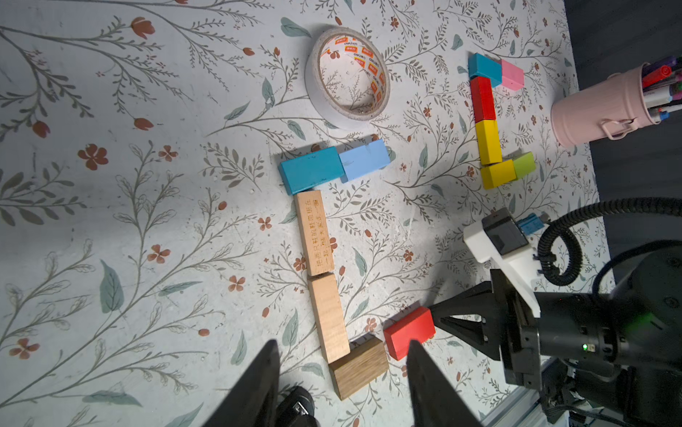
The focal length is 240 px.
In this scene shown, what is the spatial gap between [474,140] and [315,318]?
12.77 inches

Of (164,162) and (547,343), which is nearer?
(164,162)

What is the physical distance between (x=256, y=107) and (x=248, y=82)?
0.021 metres

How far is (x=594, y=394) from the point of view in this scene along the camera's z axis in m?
0.371

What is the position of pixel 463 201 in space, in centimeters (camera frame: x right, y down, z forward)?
(17.4, -1.6, 34.4)

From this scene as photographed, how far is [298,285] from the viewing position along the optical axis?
0.769ft

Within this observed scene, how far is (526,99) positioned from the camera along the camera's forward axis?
1.427ft

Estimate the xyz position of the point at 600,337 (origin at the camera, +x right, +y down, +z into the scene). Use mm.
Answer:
(215, 96, 200)

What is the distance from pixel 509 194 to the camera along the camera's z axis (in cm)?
39.3

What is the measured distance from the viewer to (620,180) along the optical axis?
0.521 meters

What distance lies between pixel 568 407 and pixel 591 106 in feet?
1.536

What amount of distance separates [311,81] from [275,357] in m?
0.226

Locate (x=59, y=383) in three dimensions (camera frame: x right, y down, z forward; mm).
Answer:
(-186, 105, 160)

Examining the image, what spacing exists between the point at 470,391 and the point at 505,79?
0.439 metres

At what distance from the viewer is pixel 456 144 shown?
34.7 cm

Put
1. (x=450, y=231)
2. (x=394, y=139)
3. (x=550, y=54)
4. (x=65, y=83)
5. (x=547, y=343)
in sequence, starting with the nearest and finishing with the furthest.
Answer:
(x=65, y=83), (x=547, y=343), (x=394, y=139), (x=450, y=231), (x=550, y=54)

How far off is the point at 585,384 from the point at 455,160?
0.398m

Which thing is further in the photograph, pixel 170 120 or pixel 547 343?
pixel 547 343

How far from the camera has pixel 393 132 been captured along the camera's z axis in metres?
0.297

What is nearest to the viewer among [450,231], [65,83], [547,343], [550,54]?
[65,83]

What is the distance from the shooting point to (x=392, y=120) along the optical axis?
29.8 centimetres

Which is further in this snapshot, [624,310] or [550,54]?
[550,54]

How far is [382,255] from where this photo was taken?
0.278 m
